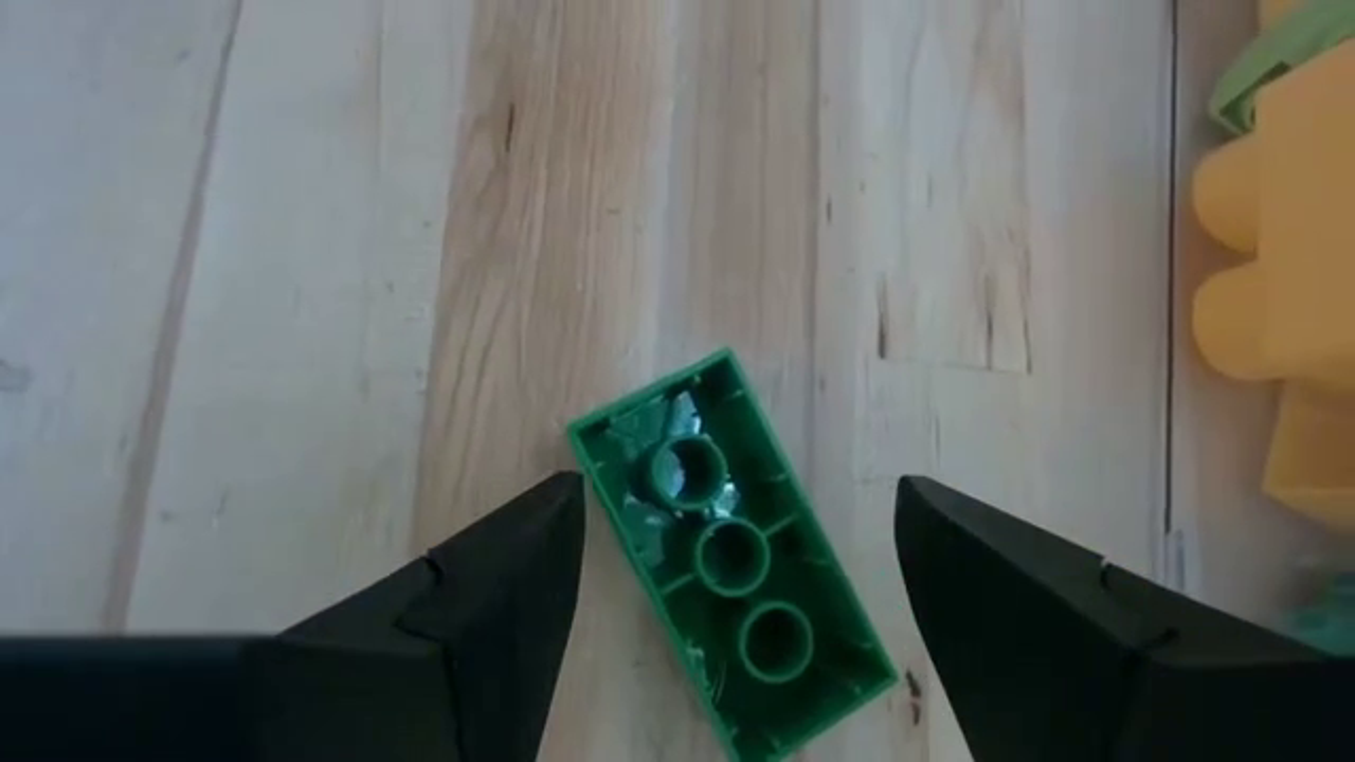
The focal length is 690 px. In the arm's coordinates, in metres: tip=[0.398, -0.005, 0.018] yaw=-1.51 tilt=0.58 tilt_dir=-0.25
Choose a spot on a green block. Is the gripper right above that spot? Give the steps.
Green block: pixel (784, 657)
Going straight down, the gripper lands at: (722, 502)
Offset right in the image ≈ 0.009 m
Offset up in the image ≈ -0.026 m
Image right, in the arm's axes = (cos(yaw), sin(yaw)) = (cos(-1.51), sin(-1.51)) = (0.061, -0.998)
Image up, in the arm's axes = (-sin(yaw), cos(yaw)) = (0.998, 0.061)
Move = offset right · image right + offset up · image up = 0.009 · (0.061, -0.998) + (-0.026) · (0.998, 0.061) = (-0.025, -0.011) m
Goal = tip + move = (0.398, -0.005) + (-0.025, -0.011) = (0.373, -0.016) m
Distance to move = √((-0.025)² + (-0.011)²) = 0.027 m
Lined up (within 0.02 m)? 0.027 ≥ 0.02, so no
